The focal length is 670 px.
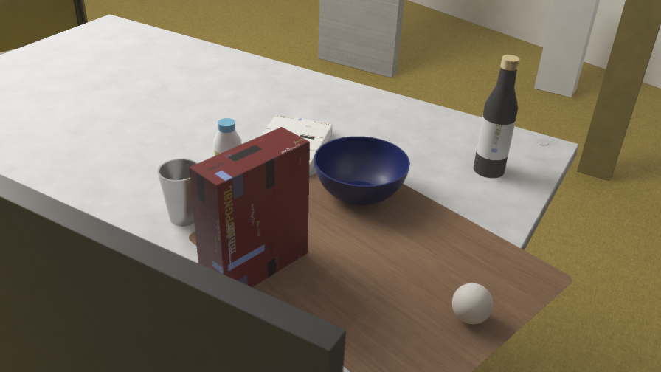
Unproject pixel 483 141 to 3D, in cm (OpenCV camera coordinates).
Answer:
(28.4, -8.3, 123.7)

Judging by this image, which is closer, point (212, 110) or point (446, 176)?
point (446, 176)

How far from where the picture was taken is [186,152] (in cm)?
130.6

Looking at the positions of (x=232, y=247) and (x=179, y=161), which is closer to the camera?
(x=232, y=247)

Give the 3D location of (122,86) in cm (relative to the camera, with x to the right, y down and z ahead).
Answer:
(-48.1, -22.9, 153.8)

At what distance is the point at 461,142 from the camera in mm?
1376

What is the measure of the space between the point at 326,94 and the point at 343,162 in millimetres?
347

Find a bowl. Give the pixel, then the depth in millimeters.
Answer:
(361, 169), 1246 millimeters

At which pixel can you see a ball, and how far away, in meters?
(472, 303), 0.910 meters

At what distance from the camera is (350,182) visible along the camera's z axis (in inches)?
48.36

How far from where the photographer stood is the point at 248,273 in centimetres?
97.0

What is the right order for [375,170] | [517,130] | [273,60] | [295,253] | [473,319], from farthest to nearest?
[273,60]
[517,130]
[375,170]
[295,253]
[473,319]

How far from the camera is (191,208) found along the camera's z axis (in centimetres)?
109.2

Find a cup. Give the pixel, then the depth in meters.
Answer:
(177, 190), 1.059 meters

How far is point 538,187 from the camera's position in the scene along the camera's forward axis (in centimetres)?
124.7

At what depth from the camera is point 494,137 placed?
1219 mm

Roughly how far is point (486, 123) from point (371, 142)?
213 millimetres

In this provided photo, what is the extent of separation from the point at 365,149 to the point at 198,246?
42.0cm

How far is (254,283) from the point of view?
3.243 ft

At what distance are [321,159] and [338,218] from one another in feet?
0.42

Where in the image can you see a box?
[253, 207]
